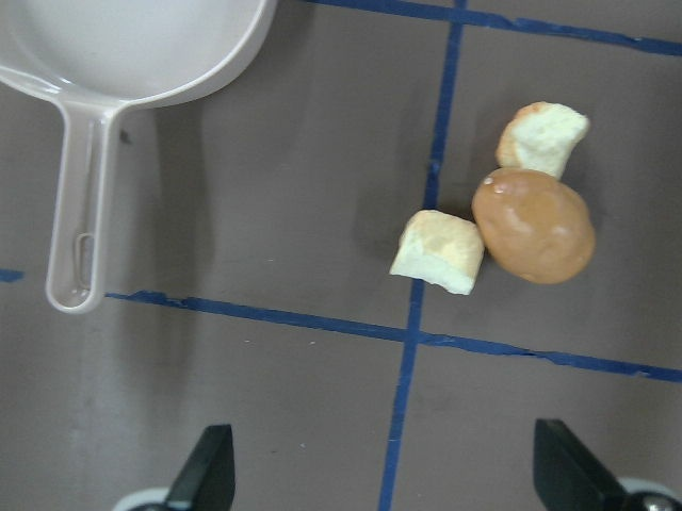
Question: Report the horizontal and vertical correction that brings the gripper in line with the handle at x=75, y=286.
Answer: left by 19.0 cm, up by 1.8 cm

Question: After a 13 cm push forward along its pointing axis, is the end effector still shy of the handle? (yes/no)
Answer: yes

